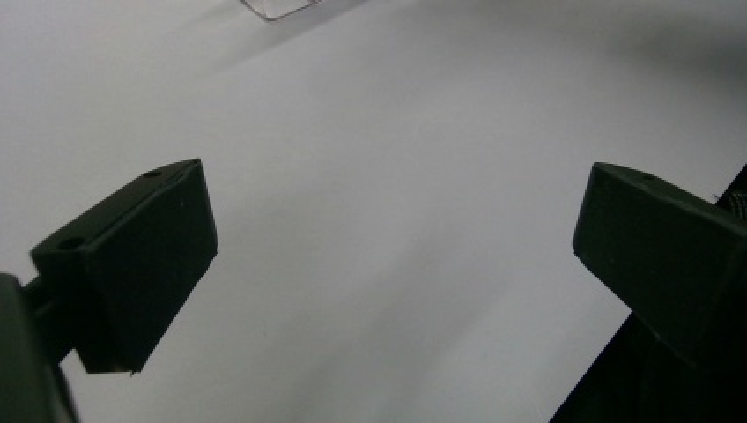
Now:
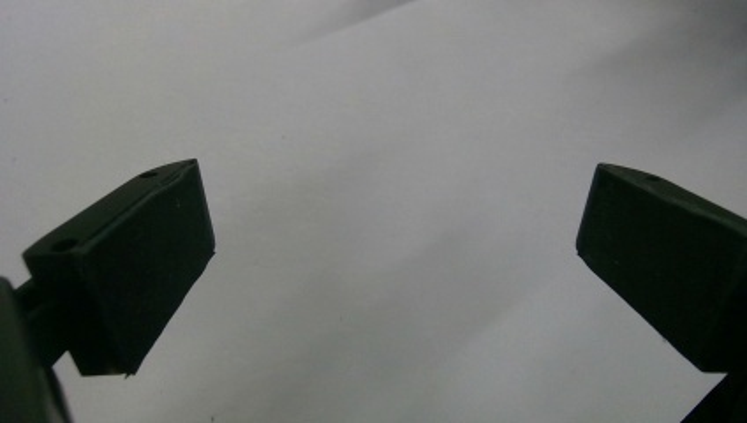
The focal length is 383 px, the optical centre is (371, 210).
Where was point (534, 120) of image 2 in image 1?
[441, 123]
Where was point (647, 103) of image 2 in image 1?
[541, 97]
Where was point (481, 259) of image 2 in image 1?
[398, 258]
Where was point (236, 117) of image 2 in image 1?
[156, 150]
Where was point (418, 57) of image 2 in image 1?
[331, 75]
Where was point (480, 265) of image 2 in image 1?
[397, 263]
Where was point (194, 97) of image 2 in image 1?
[111, 135]
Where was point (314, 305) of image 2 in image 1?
[241, 322]
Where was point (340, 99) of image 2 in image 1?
[258, 122]
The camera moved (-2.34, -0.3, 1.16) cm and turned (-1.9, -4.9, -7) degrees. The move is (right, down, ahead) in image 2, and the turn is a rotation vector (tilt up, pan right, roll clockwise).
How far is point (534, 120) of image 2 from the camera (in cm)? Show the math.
In image 1: (441, 123)
Lens distortion: small
Corrected for the turn = (441, 123) rotated by (1.9, 4.9, 7) degrees = (487, 119)
Disparity in x = 487 − 534 = -47 px
Pixels from centre = 487 − 371 = 116 px
Depth = (focal length × move right − pixels from centre × move ahead) ÷ disparity = (383 × (-2.34) − 116 × 1.16) ÷ (-47) = (-896.22 − 134.56) ÷ (-47) = -1030.78 ÷ (-47) = 21.9 cm
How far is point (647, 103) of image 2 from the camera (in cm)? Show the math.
In image 1: (541, 97)
Lens distortion: small
Corrected for the turn = (541, 97) rotated by (1.9, 4.9, 7) degrees = (598, 103)
Disparity in x = 598 − 647 = -49 px
Pixels from centre = 598 − 371 = 227 px
Depth = (focal length × move right − pixels from centre × move ahead) ÷ disparity = (383 × (-2.34) − 227 × 1.16) ÷ (-49) = (-896.22 − 263.32) ÷ (-49) = -1159.54 ÷ (-49) = 23.7 cm
